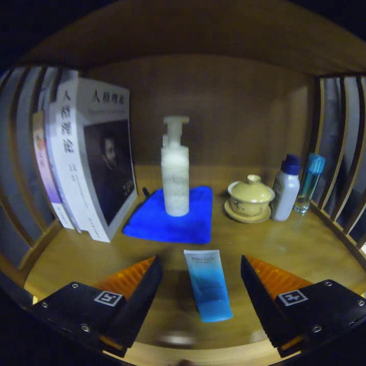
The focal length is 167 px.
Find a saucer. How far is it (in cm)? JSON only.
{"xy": [246, 219], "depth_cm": 26.5}
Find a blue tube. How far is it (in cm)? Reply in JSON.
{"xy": [208, 284], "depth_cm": 15.9}
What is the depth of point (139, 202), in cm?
32.8
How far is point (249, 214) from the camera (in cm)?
26.2
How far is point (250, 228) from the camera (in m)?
0.267
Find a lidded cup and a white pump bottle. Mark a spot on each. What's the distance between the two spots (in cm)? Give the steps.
Lidded cup: at (250, 195), depth ≈ 25.0 cm
White pump bottle: at (175, 173), depth ≈ 23.1 cm
Gap in the image plane ≈ 11.9 cm
Depth gap = 25.0 - 23.1 = 1.9 cm
Distance = √(gap in the image plane² + depth gap²) = √(11.9² + 1.9²) = 12.1 cm
